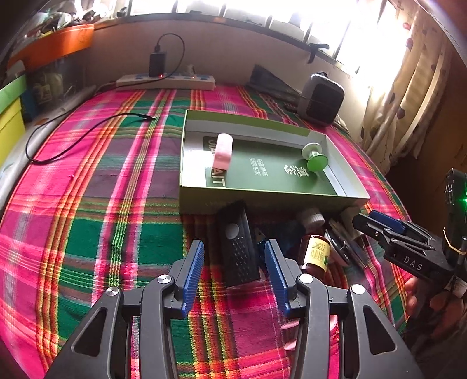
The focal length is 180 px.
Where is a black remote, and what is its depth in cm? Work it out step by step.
Position in the image: (238, 248)
Opposite edges: (220, 246), (252, 241)
Size in the image = sqrt((252 - 220)^2 + (246 - 241)^2) = 32 px
Real size ≈ 2.4 cm
Depth = focal length * real size / size in the image = 180 * 2.4 / 32 = 13.5 cm
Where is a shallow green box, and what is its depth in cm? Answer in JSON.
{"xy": [271, 201], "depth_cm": 15.8}
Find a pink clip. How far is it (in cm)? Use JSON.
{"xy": [222, 152], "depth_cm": 18.8}
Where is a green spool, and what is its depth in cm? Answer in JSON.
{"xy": [315, 157], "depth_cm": 22.9}
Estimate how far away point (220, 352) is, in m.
0.092
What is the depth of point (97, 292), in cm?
9.4
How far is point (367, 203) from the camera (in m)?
0.247
